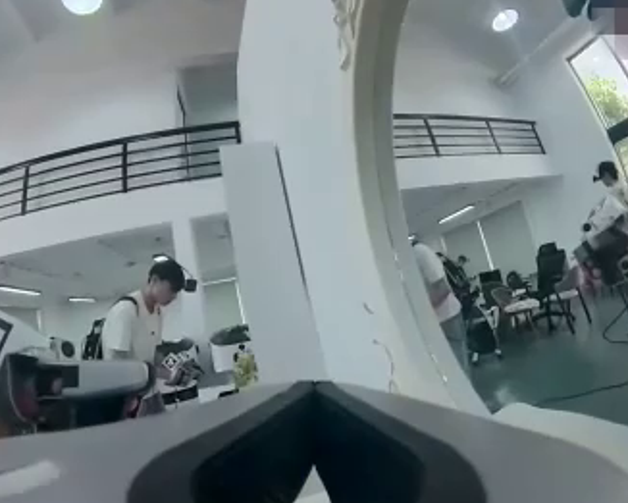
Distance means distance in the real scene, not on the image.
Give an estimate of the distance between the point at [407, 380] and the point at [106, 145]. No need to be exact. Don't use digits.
Fourteen feet.

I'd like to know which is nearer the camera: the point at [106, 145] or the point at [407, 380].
The point at [407, 380].

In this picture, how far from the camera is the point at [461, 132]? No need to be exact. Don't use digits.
Thirteen feet.

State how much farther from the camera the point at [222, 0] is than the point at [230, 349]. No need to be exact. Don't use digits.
Five feet.

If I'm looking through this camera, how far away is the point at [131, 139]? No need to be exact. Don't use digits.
Eleven feet.

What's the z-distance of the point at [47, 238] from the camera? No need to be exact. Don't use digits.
Nine feet.

